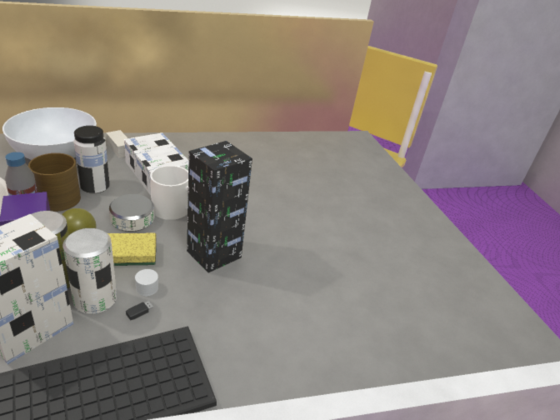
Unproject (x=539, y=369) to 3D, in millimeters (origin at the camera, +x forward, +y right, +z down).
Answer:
(408, 221, 136)

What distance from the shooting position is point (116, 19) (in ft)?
3.75

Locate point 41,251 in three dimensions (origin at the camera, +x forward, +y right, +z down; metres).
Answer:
(0.558, -0.302, 0.052)

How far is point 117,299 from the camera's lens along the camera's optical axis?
715mm

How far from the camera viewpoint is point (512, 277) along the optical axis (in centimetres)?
214.5

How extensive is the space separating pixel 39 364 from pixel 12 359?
4.5cm

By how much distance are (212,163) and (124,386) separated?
0.33m

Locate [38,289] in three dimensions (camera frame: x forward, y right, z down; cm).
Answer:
(58.1, -31.8, 10.5)

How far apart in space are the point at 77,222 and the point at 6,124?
1.334 ft

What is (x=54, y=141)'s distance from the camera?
3.543ft

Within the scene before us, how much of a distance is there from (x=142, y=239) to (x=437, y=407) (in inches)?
22.83

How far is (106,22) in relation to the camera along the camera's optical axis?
1.14 m

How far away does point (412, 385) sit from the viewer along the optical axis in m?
0.38

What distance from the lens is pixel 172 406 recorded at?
567 millimetres

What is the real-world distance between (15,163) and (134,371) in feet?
1.39

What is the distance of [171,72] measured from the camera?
4.136 ft

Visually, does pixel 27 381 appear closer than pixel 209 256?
Yes

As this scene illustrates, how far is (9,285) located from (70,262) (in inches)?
3.66

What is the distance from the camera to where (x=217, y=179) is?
2.261 ft
